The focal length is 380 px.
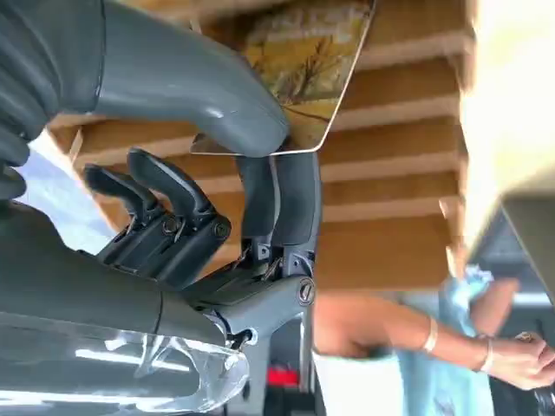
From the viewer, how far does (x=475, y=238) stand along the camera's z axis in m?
0.453

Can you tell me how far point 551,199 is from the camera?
0.349 meters

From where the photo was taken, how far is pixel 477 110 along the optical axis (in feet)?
0.901

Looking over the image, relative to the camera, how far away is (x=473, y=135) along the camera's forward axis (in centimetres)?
29.7

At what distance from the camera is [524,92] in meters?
0.257

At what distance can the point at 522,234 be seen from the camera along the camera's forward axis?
0.317 m

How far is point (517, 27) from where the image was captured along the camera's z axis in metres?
0.218

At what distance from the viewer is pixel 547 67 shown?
23.9 cm

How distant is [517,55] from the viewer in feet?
0.767
